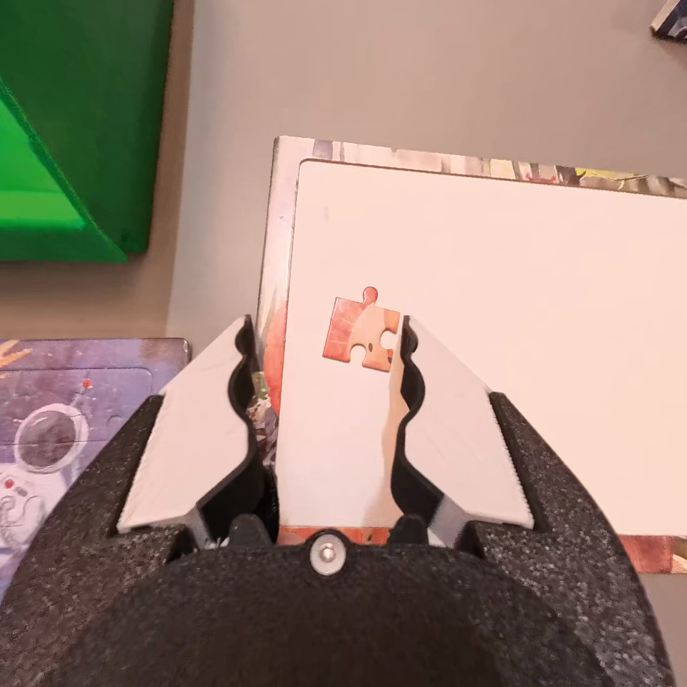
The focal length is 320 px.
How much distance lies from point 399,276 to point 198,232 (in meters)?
0.107

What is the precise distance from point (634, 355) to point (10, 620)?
0.801 ft

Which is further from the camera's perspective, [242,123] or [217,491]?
[242,123]

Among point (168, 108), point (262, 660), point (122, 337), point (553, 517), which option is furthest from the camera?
point (168, 108)

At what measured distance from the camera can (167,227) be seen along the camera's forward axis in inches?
6.40

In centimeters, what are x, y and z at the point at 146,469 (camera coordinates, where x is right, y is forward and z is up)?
(-4.3, 6.7, -2.7)

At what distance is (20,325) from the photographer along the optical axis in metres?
0.143

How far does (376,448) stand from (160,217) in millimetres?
160

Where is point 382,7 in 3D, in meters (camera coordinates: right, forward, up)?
(0.026, 0.214, 0.220)

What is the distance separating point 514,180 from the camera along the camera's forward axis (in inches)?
7.60

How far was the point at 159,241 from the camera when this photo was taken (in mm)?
160

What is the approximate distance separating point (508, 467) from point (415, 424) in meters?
0.022

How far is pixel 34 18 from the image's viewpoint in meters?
0.080

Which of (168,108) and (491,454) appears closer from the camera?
(491,454)

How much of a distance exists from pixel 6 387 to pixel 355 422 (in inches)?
6.04

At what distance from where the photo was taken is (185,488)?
0.064 m

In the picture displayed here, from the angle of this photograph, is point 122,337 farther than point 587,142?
No

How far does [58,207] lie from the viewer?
106mm

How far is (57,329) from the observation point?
5.69 inches

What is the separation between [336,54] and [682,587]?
336 mm

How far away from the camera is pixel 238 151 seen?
0.178 metres

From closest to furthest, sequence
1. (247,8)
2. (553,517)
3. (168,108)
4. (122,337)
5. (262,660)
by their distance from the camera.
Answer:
(262,660) → (553,517) → (122,337) → (168,108) → (247,8)

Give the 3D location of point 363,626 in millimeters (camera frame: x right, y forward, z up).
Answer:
(3, 43, -39)
